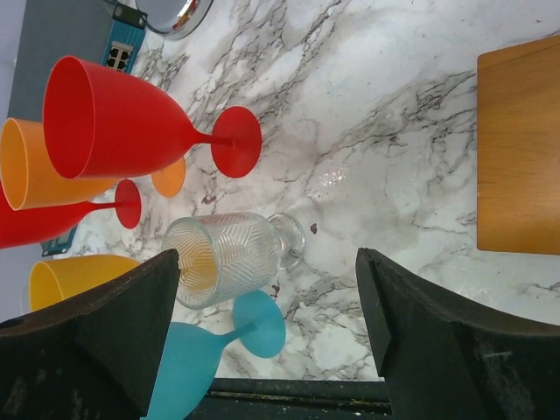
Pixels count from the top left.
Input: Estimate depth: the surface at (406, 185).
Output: about 262 millimetres
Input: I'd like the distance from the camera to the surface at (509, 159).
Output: about 195 millimetres
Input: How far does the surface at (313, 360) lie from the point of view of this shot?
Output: about 329 millimetres
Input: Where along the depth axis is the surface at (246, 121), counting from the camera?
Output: about 354 millimetres
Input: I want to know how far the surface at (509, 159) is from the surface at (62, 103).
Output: about 312 millimetres
